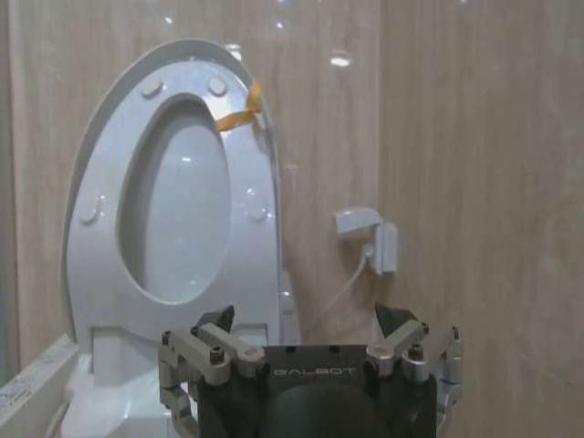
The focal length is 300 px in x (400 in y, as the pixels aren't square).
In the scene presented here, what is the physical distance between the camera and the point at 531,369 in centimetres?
35.1

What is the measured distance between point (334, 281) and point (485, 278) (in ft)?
1.409

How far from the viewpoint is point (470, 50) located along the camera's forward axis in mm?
477

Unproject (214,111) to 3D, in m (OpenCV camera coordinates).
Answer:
(-0.156, -0.160, 0.570)

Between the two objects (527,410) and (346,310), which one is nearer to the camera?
(527,410)

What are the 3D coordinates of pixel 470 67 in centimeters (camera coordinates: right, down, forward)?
(28.1, -18.7, 47.6)

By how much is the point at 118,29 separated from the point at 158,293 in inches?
24.18

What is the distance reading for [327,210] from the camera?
0.829 metres

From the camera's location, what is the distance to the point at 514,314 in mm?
379

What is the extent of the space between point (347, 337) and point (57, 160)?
0.867 metres

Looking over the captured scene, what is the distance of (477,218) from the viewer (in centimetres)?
45.3

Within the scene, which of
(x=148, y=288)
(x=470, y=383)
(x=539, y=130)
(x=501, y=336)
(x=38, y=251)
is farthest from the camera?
(x=38, y=251)

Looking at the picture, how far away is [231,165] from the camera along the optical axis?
0.540 meters

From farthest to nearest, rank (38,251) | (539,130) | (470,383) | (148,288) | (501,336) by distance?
(38,251) → (148,288) → (470,383) → (501,336) → (539,130)

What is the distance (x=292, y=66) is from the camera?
84.0 centimetres

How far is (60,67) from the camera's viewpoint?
31.71 inches

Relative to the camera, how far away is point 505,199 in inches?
15.57

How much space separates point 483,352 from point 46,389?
0.687 meters

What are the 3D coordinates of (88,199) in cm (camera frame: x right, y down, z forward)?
(-36.2, -3.1, 51.4)

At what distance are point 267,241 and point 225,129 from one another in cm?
19.1

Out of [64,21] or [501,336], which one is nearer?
[501,336]

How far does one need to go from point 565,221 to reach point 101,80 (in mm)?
1004

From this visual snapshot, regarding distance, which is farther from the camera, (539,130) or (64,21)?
(64,21)
